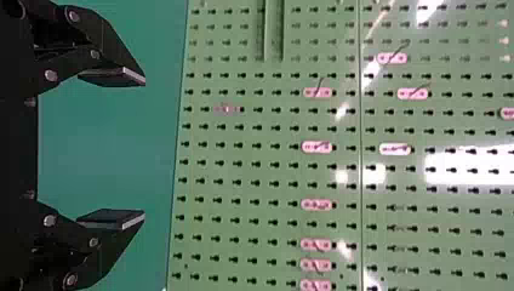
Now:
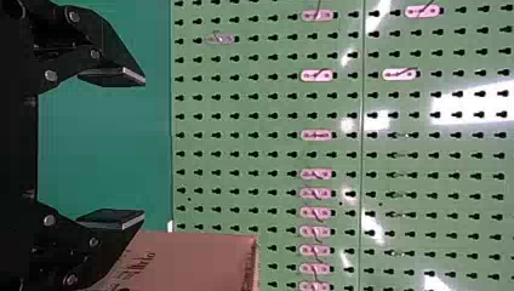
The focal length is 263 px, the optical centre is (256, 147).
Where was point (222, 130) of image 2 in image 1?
[224, 195]
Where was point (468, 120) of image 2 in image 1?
[463, 196]
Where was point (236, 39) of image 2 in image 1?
[242, 110]
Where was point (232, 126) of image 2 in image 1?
[233, 192]
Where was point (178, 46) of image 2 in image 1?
[187, 113]
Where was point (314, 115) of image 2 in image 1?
[314, 185]
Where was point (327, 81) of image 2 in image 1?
[327, 153]
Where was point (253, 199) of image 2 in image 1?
[252, 268]
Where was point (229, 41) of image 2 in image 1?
[235, 112]
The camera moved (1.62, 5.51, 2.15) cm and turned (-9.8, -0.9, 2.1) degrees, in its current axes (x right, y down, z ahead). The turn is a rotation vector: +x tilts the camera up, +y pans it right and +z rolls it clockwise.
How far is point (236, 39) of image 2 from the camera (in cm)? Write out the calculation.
In image 1: (242, 110)
Lens distortion: small
With the camera's turn undone = (242, 110) rotated by (9.8, 0.9, -2.1) degrees = (243, 63)
Shift in y = 63 - 39 = 24 px
Pixels from centre = 63 - 147 = -84 px
Depth = (focal length * move down - pixels from centre * move ahead) / shift = (263 * 5.51 - (-84) * 2.15) / 24 = (1449.13 - (-180.6)) / 24 = 1629.73 / 24 = 67.9 cm
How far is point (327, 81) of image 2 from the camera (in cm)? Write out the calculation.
In image 1: (327, 153)
Lens distortion: small
With the camera's turn undone = (327, 153) rotated by (9.8, 0.9, -2.1) degrees = (332, 105)
Shift in y = 105 - 81 = 24 px
Pixels from centre = 105 - 147 = -42 px
Depth = (focal length * move down - pixels from centre * move ahead) / shift = (263 * 5.51 - (-42) * 2.15) / 24 = (1449.13 - (-90.3)) / 24 = 1539.43 / 24 = 64.1 cm
